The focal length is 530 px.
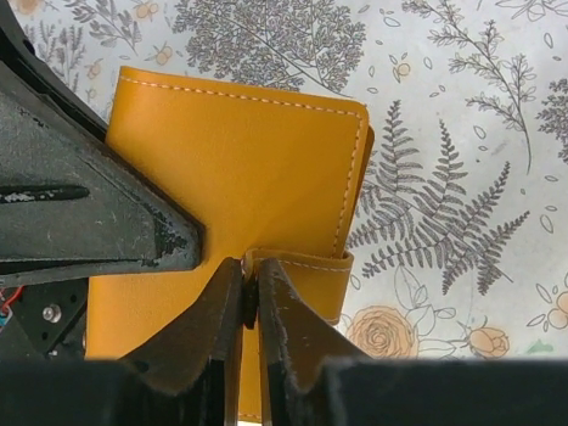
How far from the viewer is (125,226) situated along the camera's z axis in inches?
5.66

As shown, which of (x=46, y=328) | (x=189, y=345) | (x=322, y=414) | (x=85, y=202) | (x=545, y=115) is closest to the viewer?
(x=322, y=414)

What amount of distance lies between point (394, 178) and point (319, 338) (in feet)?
0.765

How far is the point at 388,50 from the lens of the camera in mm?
321

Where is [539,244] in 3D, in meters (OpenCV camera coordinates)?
(0.131, 0.016, 0.277)

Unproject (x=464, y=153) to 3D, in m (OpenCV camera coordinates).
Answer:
(0.099, -0.033, 0.297)

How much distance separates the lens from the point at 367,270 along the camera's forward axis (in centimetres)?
31.0

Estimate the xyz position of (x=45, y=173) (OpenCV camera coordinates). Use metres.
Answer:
(-0.064, -0.011, 0.138)

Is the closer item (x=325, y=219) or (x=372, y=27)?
(x=325, y=219)

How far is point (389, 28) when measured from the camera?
0.322 m

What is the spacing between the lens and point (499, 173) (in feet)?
0.948

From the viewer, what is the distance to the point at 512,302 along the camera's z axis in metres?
0.279

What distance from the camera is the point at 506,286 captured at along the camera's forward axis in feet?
0.921

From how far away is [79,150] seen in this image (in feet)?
0.445

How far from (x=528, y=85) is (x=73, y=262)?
9.94 inches

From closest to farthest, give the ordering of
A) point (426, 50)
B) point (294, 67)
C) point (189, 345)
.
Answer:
point (189, 345) → point (426, 50) → point (294, 67)

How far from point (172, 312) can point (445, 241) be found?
185 millimetres

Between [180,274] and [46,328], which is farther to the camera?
[46,328]

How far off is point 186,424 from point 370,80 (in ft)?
0.983

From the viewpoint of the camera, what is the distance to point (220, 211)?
150 mm

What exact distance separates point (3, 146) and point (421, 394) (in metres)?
0.134

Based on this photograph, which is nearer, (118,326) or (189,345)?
(189,345)

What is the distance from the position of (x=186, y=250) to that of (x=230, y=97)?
44 mm
